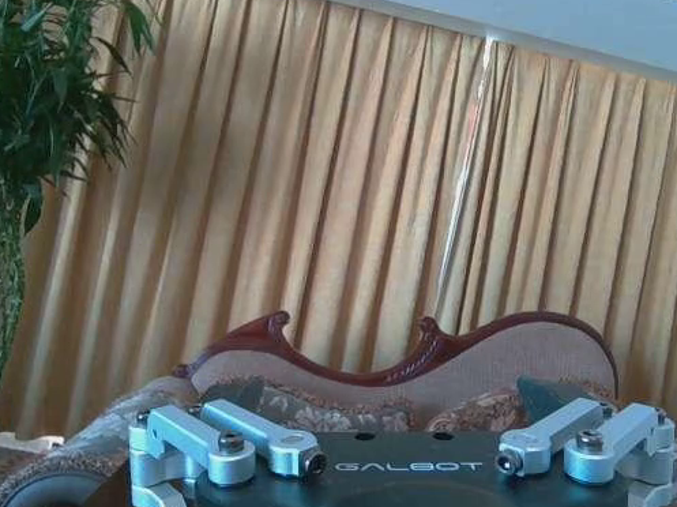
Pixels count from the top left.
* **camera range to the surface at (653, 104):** 2.72 meters
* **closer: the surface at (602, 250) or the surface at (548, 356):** the surface at (548, 356)
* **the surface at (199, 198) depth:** 2.55 meters
